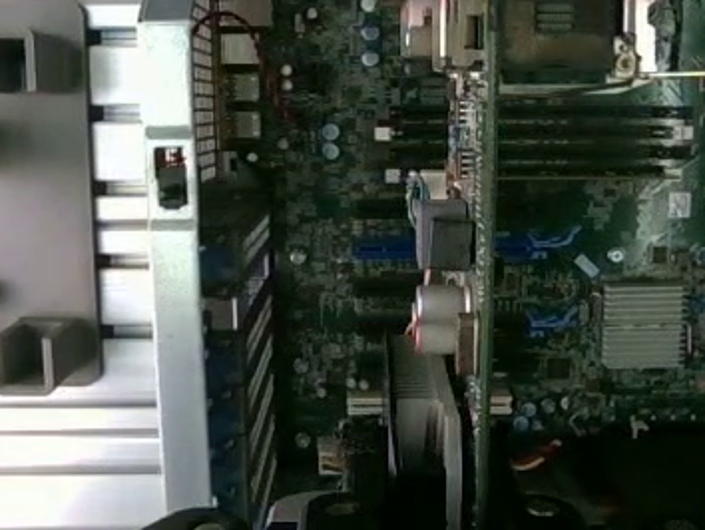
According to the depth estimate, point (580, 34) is 38 cm from the camera.
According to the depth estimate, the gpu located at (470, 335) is 13 cm from the camera.
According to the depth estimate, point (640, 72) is 38 cm from the camera.
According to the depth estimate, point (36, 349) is 42 cm from the camera.
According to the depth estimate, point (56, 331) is 41 cm from the camera.
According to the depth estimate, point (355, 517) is 11 cm from the camera.
